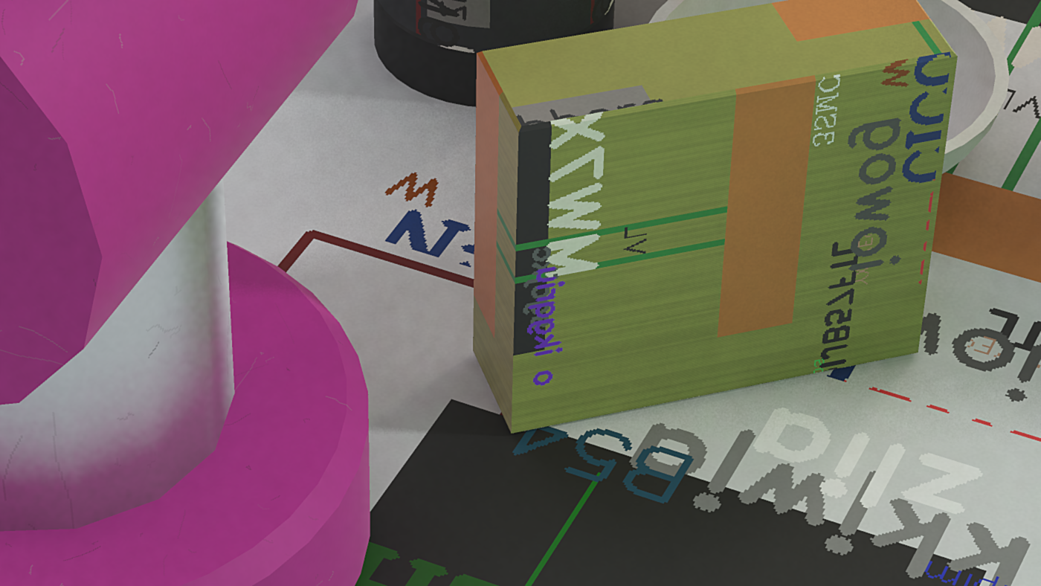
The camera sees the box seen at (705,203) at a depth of 59.8 centimeters.
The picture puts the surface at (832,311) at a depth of 62.7 centimeters.
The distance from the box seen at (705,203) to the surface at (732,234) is 1.1 centimeters.
